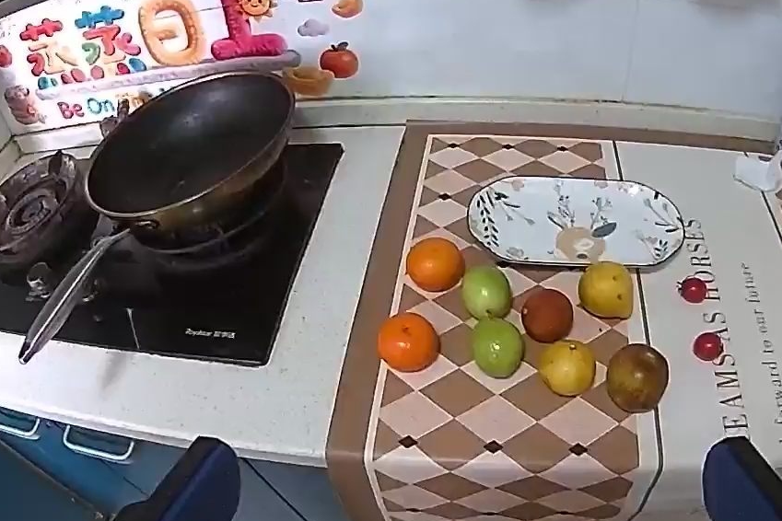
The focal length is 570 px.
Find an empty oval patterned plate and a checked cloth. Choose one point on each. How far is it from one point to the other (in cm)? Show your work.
Empty oval patterned plate: at (531, 217), depth ≈ 73.0 cm
Checked cloth: at (512, 480), depth ≈ 53.1 cm
Gap in the image plane ≈ 27.9 cm
Depth gap = 73.0 − 53.1 = 19.9 cm
Total distance = √(gap in the image plane² + depth gap²) = √(27.9² + 19.9²) = 34.3 cm
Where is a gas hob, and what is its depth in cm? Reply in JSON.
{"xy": [208, 314], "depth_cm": 64.1}
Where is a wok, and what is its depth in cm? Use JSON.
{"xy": [190, 153], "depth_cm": 74.9}
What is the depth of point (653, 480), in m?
0.524
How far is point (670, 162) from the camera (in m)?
0.816
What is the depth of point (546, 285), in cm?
66.3
